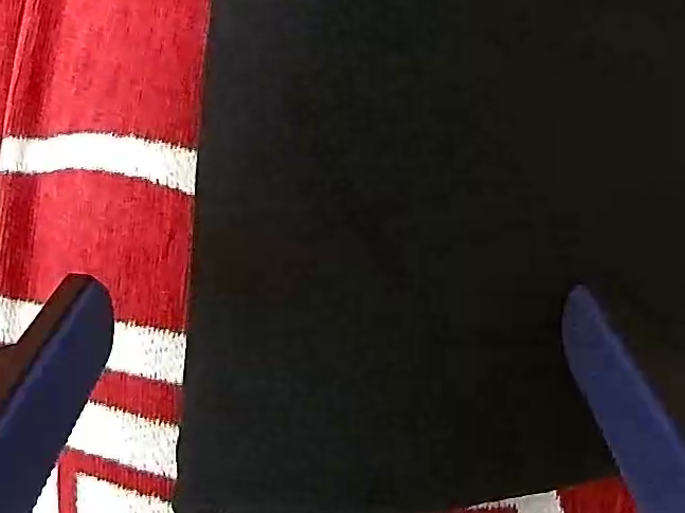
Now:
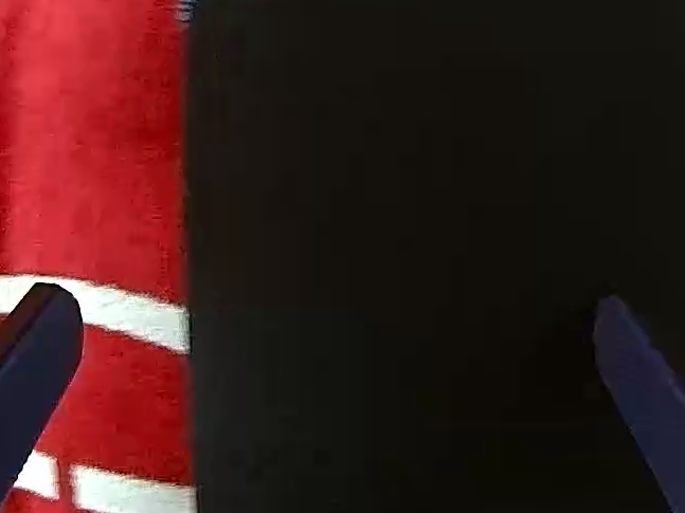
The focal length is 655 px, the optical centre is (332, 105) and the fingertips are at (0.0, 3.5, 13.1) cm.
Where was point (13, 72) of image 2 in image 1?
out of view
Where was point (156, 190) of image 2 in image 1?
[184, 50]
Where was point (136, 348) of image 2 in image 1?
[153, 194]
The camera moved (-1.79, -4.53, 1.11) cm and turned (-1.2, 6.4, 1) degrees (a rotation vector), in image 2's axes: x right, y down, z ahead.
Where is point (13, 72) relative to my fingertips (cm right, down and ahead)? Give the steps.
Match in image 1: out of view, so can't triangulate
Depth ≈ 19.7 cm
Right of the camera ≈ -10.5 cm
Down from the camera ≈ -1.1 cm
From the fingertips = (right, down, depth) - fingertips = (-10.5, -1.1, 19.7) - (0.0, 3.5, 13.1) = (-10.5, -4.6, 6.6) cm
Would the fingertips close on that exact spot? no
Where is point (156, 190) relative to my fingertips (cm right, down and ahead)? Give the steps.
Match in image 1: (184, 50)
Lens distortion: small
With the camera's turn undone = (184, 50) rotated by (1.2, -6.4, -1) degrees = (103, 37)
Disparity in y = 37 - 190 = -153 px
Pixels from centre = 37 - 105 = -68 px
Depth = (focal length × move down - pixels from centre × move ahead) / disparity = (655 × (-4.53) - (-68) × 1.11) / (-153) = (-2967.15 - (-75.48)) / (-153) = -2891.67 / (-153) = 18.9 cm
Right of the camera ≈ -5.3 cm
Down from the camera ≈ 2.6 cm
From the fingertips = (right, down, depth) - fingertips = (-5.3, 2.6, 18.9) - (0.0, 3.5, 13.1) = (-5.3, -0.9, 5.8) cm
Would the fingertips close on that exact spot? no
